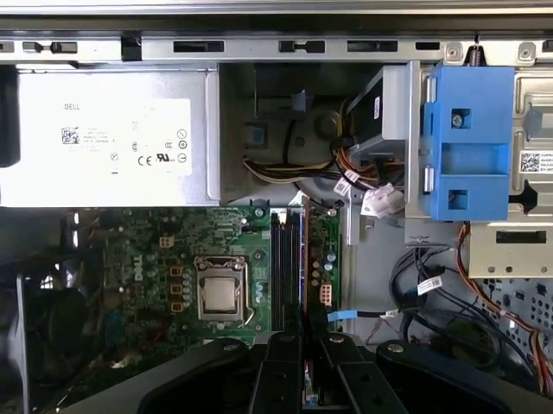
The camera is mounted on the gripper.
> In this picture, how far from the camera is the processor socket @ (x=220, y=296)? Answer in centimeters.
About 34.1 cm.
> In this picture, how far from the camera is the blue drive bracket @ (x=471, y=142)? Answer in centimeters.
About 18.0 cm.
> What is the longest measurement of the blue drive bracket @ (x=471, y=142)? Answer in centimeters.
About 8.1 cm, I think.
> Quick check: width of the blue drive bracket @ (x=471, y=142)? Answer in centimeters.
Close to 4.4 cm.
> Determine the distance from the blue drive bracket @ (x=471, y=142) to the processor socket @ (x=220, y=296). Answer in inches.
My estimate is 10.1 in.
